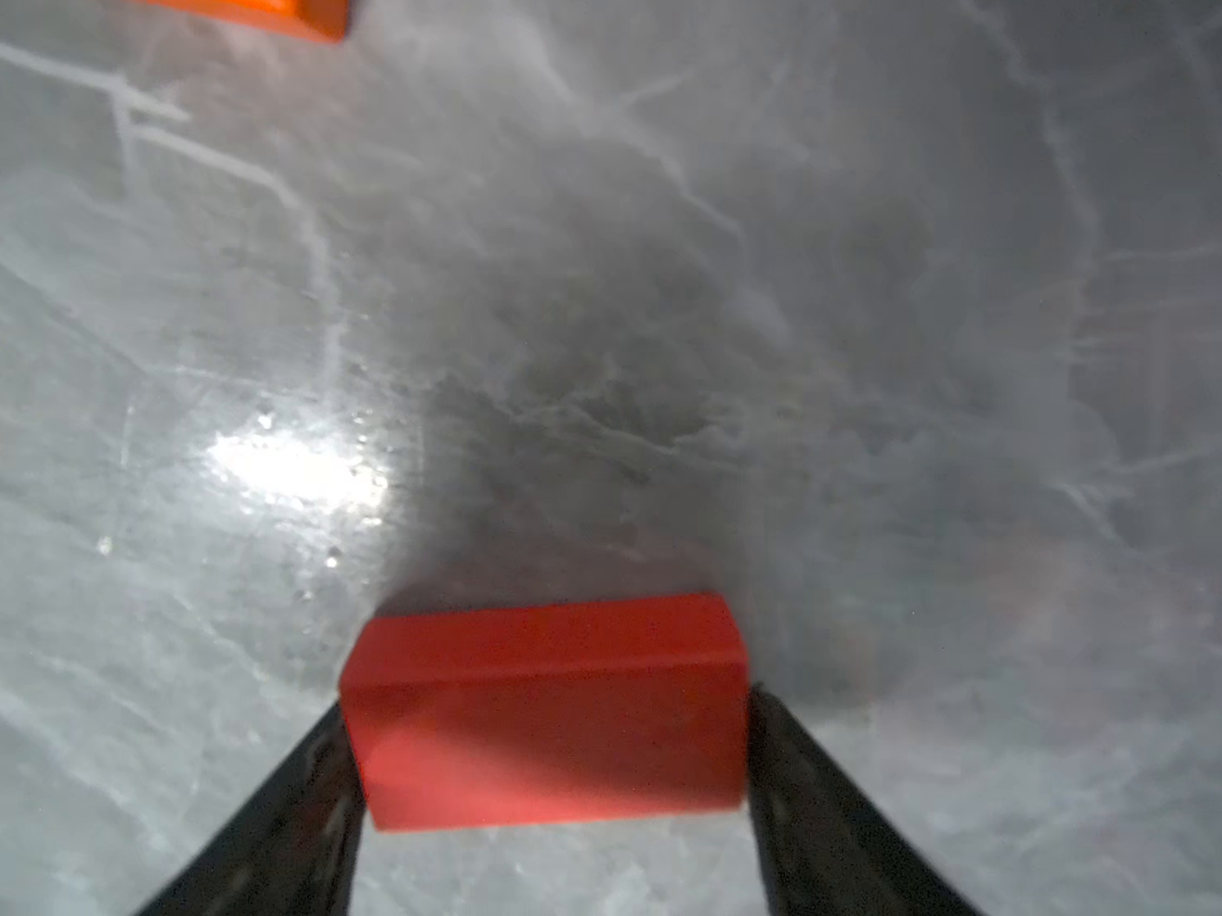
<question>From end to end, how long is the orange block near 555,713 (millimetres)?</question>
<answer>Roughly 60 mm.</answer>
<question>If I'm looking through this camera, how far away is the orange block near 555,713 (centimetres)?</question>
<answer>Roughly 8.2 cm.</answer>
